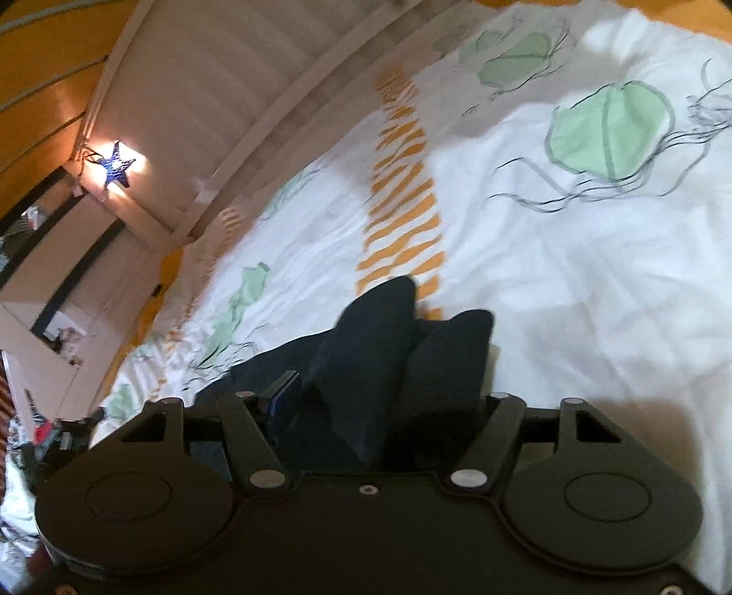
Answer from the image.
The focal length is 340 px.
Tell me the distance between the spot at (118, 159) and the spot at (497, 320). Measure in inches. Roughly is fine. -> 68 in
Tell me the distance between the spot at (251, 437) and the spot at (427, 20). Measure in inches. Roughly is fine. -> 46 in
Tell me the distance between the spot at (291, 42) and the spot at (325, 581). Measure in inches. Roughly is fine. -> 50 in
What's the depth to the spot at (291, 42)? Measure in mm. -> 876 mm
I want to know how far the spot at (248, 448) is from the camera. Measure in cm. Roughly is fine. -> 7 cm
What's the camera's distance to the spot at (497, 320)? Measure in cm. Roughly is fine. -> 16 cm
